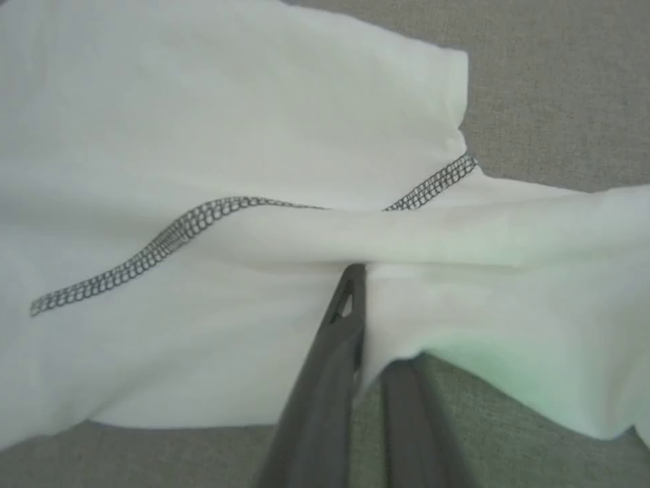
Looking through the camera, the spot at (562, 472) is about 98 millimeters away.
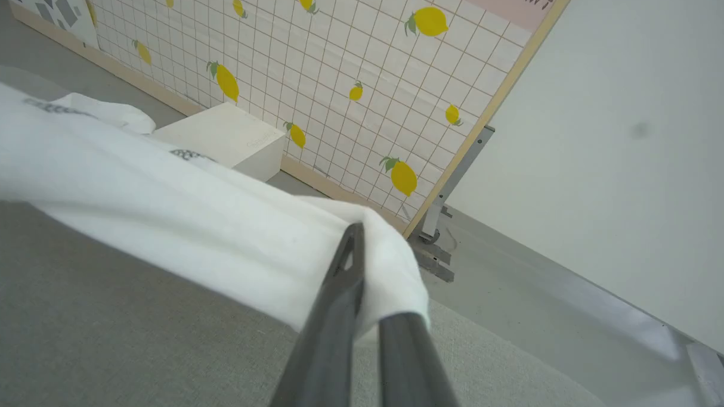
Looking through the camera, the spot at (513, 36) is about 546 millimeters away.
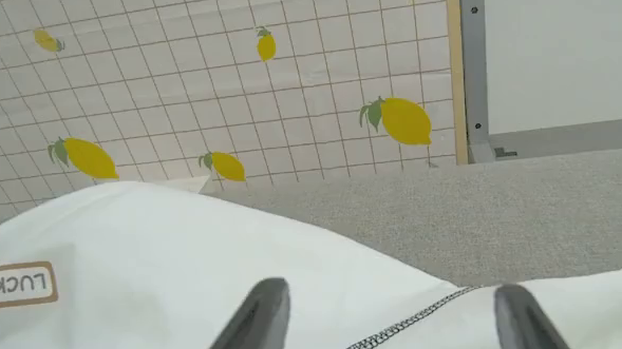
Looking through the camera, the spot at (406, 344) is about 183 millimeters away.
